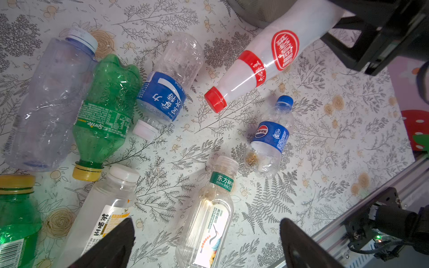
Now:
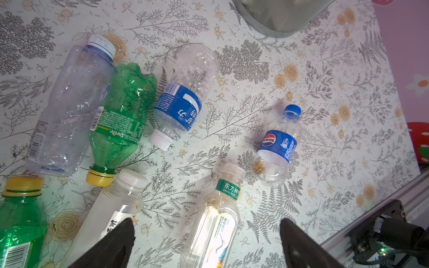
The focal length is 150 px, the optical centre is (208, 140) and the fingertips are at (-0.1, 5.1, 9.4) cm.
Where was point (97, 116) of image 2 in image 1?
[78, 110]
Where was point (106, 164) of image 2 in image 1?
[92, 158]
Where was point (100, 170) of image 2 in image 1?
[86, 165]
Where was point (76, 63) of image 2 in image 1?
[54, 55]
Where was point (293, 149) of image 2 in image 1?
[285, 139]
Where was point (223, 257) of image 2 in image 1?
[217, 247]
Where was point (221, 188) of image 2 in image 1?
[214, 180]
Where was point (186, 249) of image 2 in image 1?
[182, 241]
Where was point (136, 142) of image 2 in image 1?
[119, 135]
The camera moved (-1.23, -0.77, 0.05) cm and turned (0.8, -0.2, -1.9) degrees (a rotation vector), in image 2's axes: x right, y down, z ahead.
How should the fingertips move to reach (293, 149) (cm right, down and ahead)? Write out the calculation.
Match in image 1: (285, 139)
Lens distortion: small
With the camera's turn undone = (285, 139) rotated by (-0.8, 0.2, 1.9) degrees = (286, 144)
Shift in x = 286 − 293 = -7 px, too small to triangulate
Estimated depth ≈ 26.7 cm
Right of the camera ≈ 15.1 cm
Down from the camera ≈ 1.4 cm
Offset = (right, down, depth) − fingertips = (15.1, 1.4, 26.7) − (-0.1, 5.1, 9.4) = (15.2, -3.7, 17.3) cm
Would closing now pinch that exact spot? no
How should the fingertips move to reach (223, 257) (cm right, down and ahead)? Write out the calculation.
Match in image 1: (217, 247)
Lens distortion: small
With the camera's turn undone = (217, 247) rotated by (-0.8, 0.2, 1.9) degrees = (214, 250)
Shift in x = 214 − 223 = -9 px, too small to triangulate
Estimated depth ≈ 21.2 cm
Right of the camera ≈ 2.2 cm
Down from the camera ≈ 15.3 cm
Offset = (right, down, depth) − fingertips = (2.2, 15.3, 21.2) − (-0.1, 5.1, 9.4) = (2.3, 10.2, 11.8) cm
Would closing now pinch that exact spot? no
